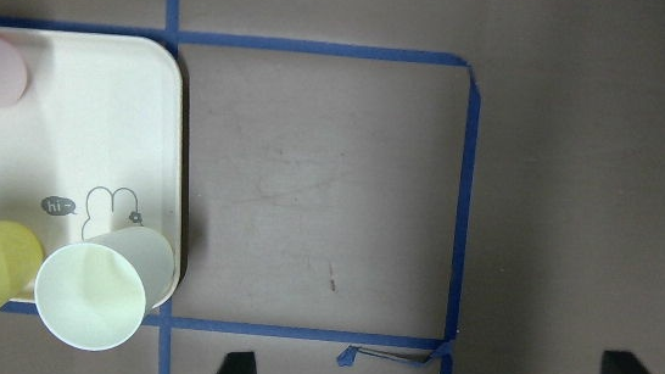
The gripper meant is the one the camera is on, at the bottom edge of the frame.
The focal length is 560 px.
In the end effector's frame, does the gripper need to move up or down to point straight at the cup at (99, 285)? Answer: Down
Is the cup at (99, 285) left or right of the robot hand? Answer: Left
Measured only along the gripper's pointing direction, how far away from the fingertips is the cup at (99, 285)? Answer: ~28.0 cm
